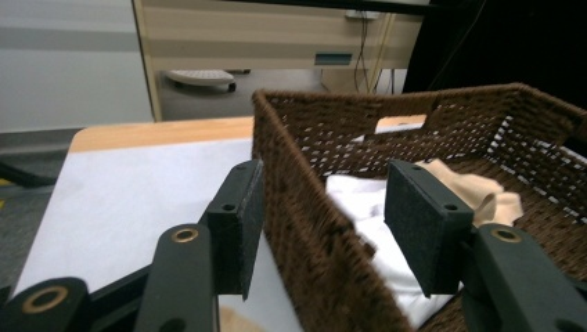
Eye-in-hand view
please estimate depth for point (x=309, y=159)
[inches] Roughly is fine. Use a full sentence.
Point (x=309, y=159) appears at a camera distance of 14 in.
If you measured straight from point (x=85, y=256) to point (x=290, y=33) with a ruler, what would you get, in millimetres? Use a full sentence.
A straight line from point (x=85, y=256) to point (x=290, y=33) would be 1393 mm long.
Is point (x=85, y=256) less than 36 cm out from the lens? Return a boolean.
True
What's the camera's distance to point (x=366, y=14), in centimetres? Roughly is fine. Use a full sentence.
From the viewpoint of this photo, point (x=366, y=14) is 151 cm away.
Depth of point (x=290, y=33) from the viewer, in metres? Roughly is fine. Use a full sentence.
From the viewpoint of this photo, point (x=290, y=33) is 1.44 m away.
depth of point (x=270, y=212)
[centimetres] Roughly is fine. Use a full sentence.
In this image, the depth of point (x=270, y=212) is roughly 28 cm.
